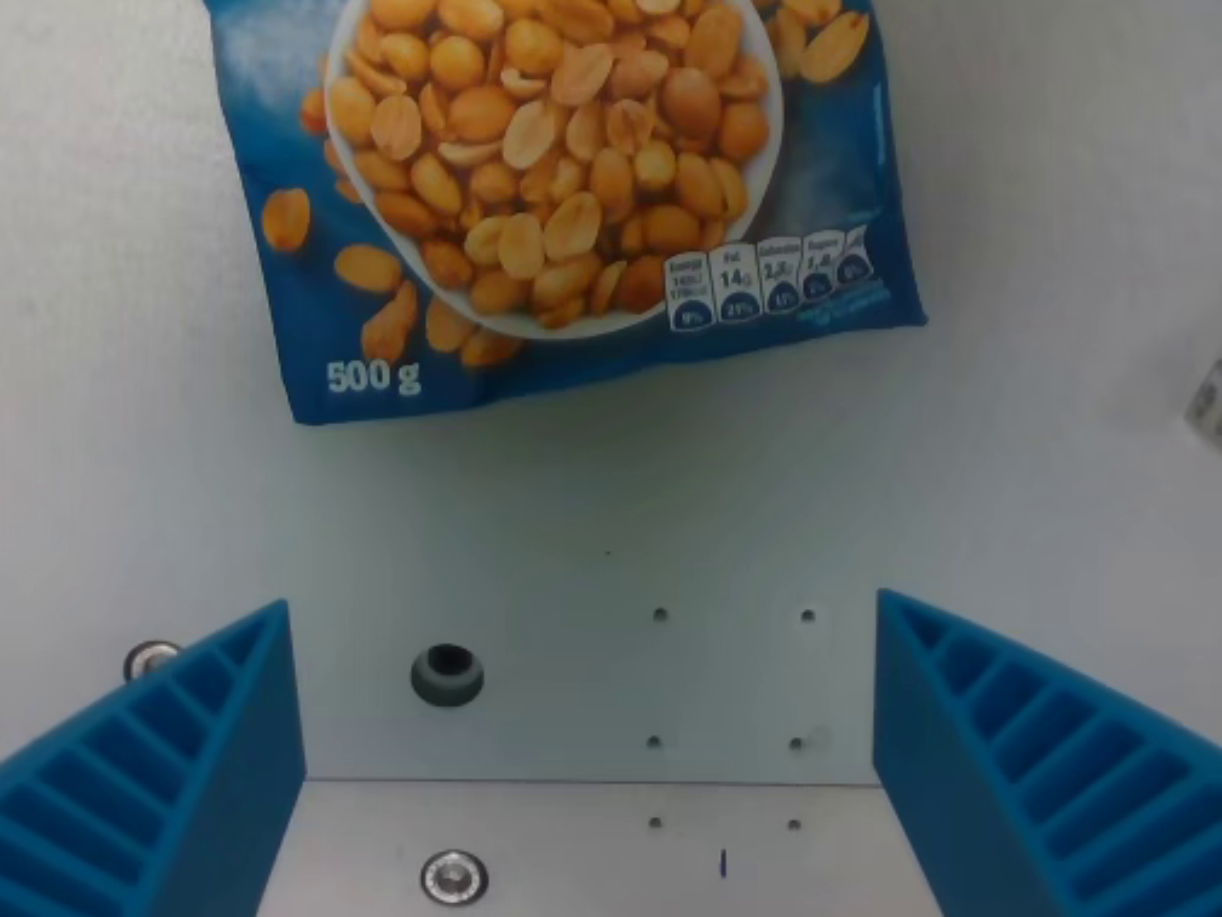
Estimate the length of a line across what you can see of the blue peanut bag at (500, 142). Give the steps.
True size ≈ 13.1 cm
Opposite edges: (243, 182), (884, 85)
Size in the image = sqrt((884 - 243)^2 + (182 - 85)^2) = 648 px
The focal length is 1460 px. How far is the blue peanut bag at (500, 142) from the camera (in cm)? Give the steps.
Depth = focal length * true size / size in the image = 1460 * 13.1 / 648 = 29.5 cm
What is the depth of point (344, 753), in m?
0.38
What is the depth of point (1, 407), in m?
0.34
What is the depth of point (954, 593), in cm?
36.0
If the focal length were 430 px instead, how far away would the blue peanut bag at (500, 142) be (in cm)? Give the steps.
Depth = focal length * true size / size in the image = 430 * 13.1 / 648 = 8.7 cm
